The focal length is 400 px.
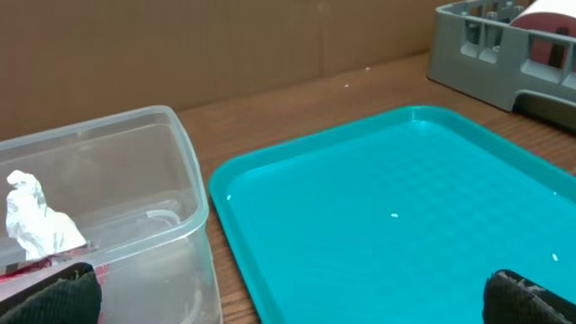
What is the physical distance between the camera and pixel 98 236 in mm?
372

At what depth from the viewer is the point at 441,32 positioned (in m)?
0.57

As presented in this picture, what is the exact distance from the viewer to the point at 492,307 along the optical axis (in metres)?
0.09

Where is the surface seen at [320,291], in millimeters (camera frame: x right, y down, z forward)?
(24, 94, 300)

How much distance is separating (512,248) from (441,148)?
0.503 ft

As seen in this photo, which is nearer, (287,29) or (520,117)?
(520,117)

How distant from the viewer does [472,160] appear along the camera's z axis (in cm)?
41.4

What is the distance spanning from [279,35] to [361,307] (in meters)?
0.44

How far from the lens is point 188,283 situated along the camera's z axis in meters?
0.24

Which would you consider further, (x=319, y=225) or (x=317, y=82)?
(x=317, y=82)

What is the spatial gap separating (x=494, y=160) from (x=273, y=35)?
356 millimetres

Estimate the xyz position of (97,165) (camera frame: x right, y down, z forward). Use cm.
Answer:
(-16.9, 0.3, 36.0)

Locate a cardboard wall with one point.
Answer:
(144, 5)

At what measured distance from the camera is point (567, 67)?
0.42 metres

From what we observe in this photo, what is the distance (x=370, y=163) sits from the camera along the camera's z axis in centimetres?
43.0

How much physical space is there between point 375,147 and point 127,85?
0.35 meters

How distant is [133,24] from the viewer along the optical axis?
1.736ft

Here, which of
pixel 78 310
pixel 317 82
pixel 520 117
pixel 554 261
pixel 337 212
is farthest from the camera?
pixel 317 82
